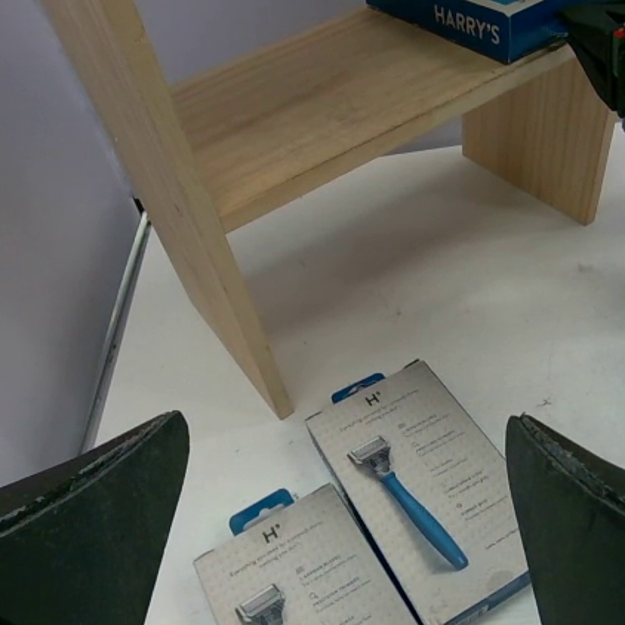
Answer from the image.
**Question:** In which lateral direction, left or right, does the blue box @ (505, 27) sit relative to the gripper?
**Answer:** right

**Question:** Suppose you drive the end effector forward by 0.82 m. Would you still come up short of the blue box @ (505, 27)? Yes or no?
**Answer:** no

